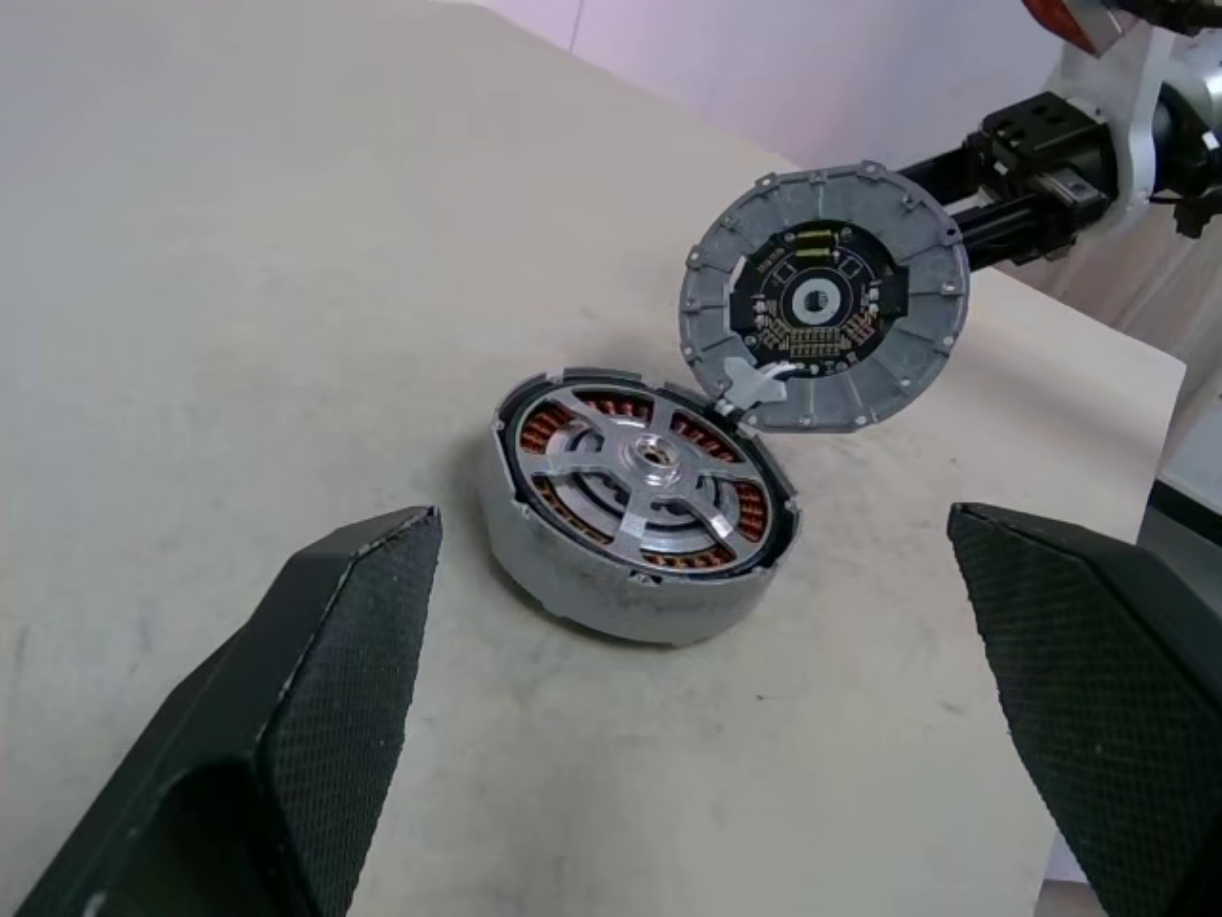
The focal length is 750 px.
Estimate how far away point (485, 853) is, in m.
0.156
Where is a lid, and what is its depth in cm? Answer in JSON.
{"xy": [825, 287], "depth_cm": 24.1}
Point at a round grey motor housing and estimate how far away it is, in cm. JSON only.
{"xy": [642, 516], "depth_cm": 20.9}
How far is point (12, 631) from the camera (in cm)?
16.3
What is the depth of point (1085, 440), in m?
0.411
